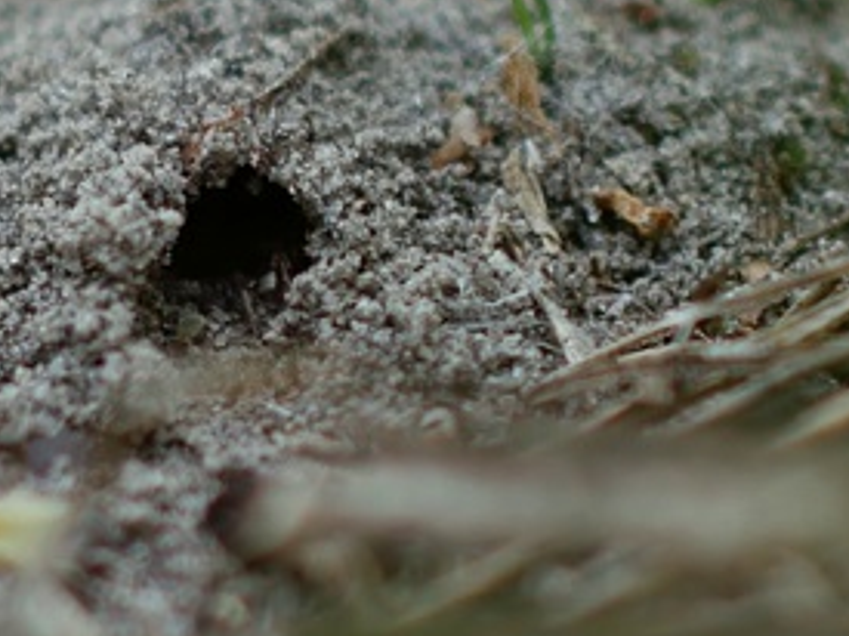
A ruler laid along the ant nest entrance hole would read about 1.3 cm.
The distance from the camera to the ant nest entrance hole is 19.7 cm.
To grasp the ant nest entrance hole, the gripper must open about 0.9 cm.
